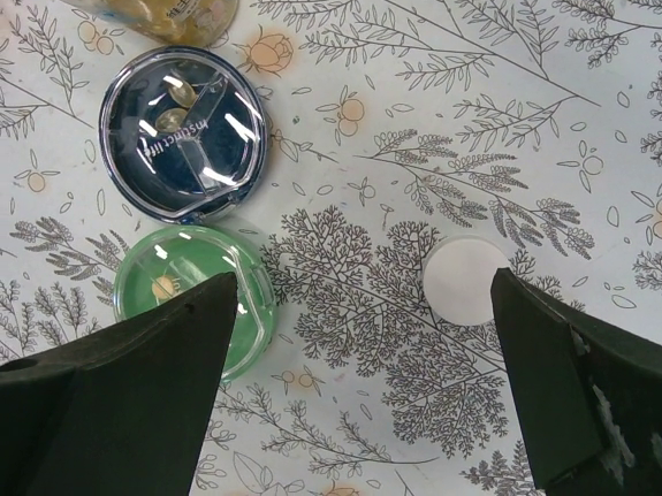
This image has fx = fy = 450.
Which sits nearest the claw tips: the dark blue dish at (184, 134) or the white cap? The white cap
